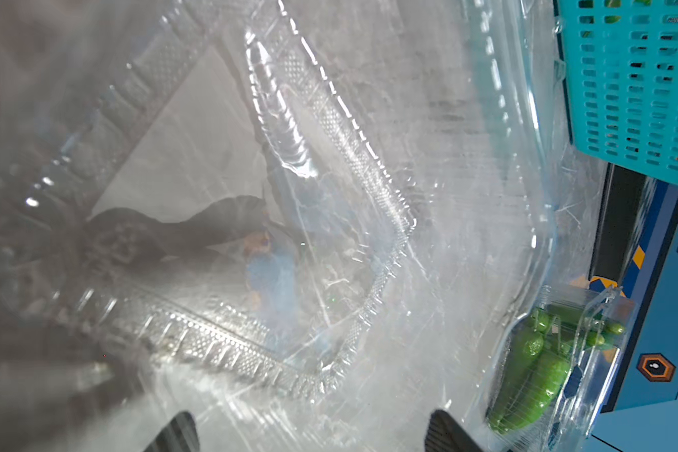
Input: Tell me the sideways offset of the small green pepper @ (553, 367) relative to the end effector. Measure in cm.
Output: right: 21
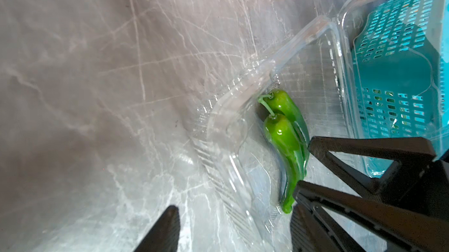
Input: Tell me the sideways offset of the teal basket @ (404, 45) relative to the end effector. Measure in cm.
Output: right: 19
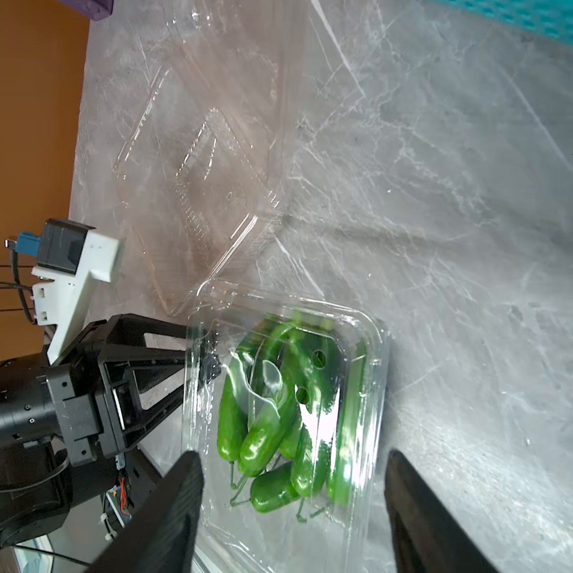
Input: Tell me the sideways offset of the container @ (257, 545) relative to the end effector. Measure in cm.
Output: left: 3
